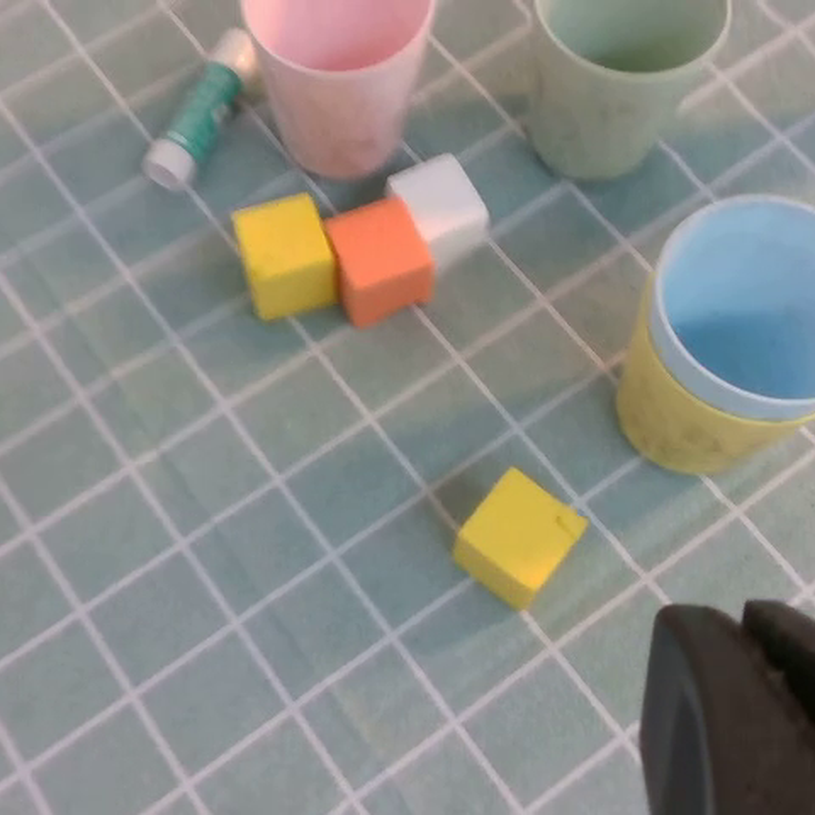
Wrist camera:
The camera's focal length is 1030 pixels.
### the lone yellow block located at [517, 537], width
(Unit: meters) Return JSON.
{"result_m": 0.036}

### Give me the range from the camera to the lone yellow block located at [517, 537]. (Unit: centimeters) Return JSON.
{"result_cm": 37.7}

